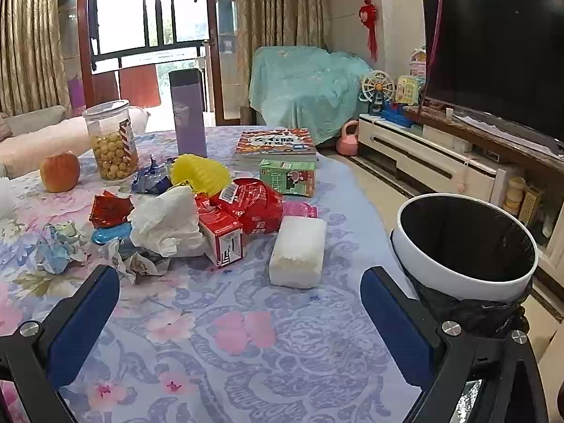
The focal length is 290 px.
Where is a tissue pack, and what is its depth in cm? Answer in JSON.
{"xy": [298, 251], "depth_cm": 24.8}
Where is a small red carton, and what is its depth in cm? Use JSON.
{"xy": [224, 237], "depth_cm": 26.5}
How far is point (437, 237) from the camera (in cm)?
31.0
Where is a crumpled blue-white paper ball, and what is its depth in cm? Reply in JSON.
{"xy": [60, 246], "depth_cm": 28.2}
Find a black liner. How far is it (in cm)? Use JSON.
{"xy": [466, 246], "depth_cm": 28.5}
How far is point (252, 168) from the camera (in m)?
0.490
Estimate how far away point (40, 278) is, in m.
0.259
